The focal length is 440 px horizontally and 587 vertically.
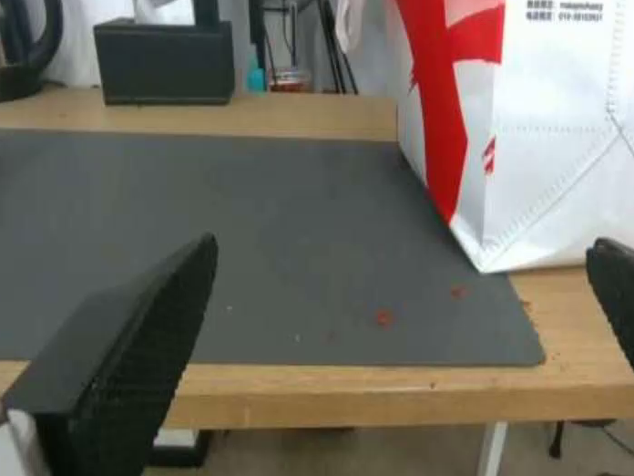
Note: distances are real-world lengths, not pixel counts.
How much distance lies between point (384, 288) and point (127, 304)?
0.234m

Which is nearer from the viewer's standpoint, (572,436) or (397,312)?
(397,312)

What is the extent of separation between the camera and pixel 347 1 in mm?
366

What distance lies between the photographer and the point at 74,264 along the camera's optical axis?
0.340 metres

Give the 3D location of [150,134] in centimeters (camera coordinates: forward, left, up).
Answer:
(59.9, 21.3, 10.0)

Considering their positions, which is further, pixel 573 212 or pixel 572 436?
pixel 572 436

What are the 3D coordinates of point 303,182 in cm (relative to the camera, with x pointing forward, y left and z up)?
(46.7, 1.3, 4.3)

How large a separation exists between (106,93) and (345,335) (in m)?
0.610

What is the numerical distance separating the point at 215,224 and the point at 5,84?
1.908 feet

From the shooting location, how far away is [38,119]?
65.4 cm

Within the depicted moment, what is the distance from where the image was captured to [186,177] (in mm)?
480

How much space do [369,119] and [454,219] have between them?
36.1cm

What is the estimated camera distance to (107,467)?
7.6 cm

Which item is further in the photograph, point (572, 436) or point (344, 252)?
point (572, 436)

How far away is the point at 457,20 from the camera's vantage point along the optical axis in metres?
0.309

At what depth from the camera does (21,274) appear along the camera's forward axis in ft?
1.086

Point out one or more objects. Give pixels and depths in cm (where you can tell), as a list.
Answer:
- mat [198, 227]
- bag [564, 87]: 29.4 cm

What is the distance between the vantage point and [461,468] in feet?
4.052
